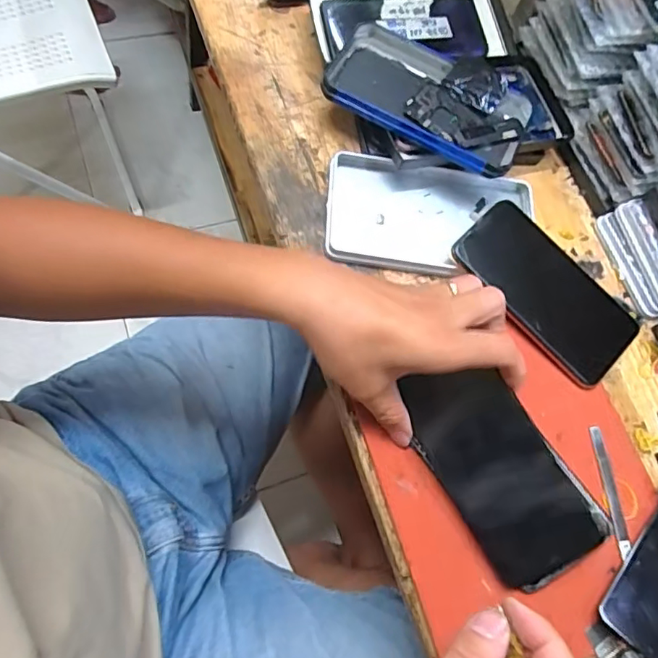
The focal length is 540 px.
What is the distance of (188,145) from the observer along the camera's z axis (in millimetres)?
1285

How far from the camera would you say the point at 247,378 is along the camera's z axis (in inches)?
22.46

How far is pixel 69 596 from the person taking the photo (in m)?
0.330

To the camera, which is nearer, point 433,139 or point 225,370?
point 433,139

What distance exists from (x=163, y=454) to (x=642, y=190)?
0.482 metres

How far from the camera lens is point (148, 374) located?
525mm

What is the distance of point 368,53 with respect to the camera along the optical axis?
475 mm

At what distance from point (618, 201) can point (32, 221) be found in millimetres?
464

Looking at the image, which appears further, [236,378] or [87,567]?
[236,378]

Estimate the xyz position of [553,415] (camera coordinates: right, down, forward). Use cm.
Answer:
(16.9, 6.6, 42.2)

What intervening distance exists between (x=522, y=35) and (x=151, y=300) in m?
0.440

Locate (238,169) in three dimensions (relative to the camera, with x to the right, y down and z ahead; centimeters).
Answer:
(-19.0, -32.8, 108.3)

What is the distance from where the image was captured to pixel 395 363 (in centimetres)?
33.7

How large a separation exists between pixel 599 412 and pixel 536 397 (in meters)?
0.052

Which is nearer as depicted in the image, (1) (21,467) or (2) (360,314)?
(2) (360,314)

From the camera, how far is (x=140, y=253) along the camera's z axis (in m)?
0.322

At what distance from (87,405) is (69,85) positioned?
1.695 feet

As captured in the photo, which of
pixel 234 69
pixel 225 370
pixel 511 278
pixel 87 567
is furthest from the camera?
pixel 225 370

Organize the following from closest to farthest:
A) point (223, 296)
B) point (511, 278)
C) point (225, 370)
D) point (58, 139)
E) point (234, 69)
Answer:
point (223, 296)
point (511, 278)
point (234, 69)
point (225, 370)
point (58, 139)

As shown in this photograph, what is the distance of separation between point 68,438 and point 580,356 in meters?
0.439

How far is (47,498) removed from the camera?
0.372 meters

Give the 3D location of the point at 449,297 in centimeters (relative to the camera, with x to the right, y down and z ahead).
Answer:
(7.9, -2.2, 36.7)

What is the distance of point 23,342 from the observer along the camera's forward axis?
3.421 ft
